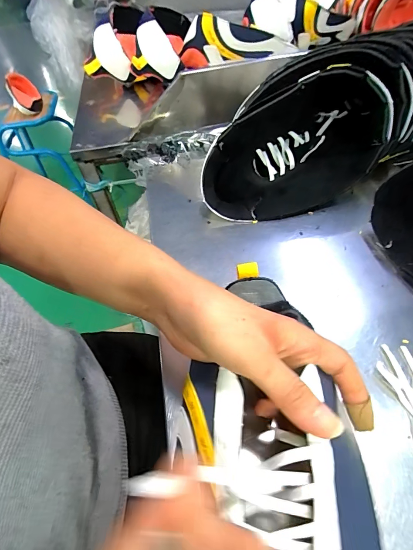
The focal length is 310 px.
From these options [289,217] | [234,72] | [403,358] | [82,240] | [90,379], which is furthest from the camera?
[234,72]

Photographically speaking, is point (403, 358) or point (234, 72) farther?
point (234, 72)

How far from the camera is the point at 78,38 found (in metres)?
1.498

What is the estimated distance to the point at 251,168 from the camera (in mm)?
437

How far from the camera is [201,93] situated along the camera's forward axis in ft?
1.662

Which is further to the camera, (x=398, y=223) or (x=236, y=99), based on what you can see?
(x=236, y=99)

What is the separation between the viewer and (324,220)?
0.417 meters

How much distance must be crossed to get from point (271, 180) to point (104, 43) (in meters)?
0.477

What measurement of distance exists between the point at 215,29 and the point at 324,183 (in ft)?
1.262

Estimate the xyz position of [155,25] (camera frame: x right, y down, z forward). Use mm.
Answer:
(-98, -481, 601)

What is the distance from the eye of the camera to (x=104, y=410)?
0.330 meters

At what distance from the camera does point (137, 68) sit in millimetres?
621

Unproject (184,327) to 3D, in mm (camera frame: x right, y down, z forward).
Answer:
(-14, 34, 203)

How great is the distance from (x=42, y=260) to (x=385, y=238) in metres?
0.368

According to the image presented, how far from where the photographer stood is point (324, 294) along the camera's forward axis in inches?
13.58

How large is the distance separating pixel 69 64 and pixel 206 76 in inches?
58.47

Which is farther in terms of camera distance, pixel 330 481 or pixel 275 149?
pixel 275 149

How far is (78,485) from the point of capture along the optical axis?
0.228 meters

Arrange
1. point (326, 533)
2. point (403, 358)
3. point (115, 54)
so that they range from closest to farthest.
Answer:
point (326, 533)
point (403, 358)
point (115, 54)

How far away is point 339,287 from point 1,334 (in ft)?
1.038

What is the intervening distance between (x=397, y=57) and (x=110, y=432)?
531mm

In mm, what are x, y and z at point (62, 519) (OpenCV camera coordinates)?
(-93, 159, 203)

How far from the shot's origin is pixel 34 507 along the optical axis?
0.167m
